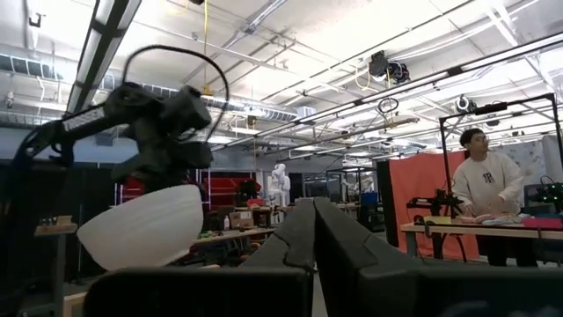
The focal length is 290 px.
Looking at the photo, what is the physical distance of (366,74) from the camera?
13.269 ft

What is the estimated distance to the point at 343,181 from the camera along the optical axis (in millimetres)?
5521

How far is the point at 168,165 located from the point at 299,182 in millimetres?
4926

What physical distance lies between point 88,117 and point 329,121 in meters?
4.873

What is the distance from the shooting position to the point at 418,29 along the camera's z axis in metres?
3.117

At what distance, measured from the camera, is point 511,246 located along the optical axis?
1977mm

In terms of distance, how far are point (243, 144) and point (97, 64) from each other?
310.9 centimetres

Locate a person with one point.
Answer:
[486,198]

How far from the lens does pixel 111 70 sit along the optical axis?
329.0 cm

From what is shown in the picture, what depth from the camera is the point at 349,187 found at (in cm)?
555.1

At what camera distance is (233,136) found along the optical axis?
16.650 ft

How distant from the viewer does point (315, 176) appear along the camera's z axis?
213.20 inches

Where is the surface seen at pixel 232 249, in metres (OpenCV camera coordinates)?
(-0.605, 1.078, 3.392)

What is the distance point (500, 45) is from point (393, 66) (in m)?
1.266

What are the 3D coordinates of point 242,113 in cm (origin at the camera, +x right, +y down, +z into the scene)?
(-65.0, -74.1, 452.2)

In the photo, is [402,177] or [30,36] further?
[402,177]

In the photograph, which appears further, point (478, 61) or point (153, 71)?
point (153, 71)

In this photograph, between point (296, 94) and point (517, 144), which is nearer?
point (517, 144)
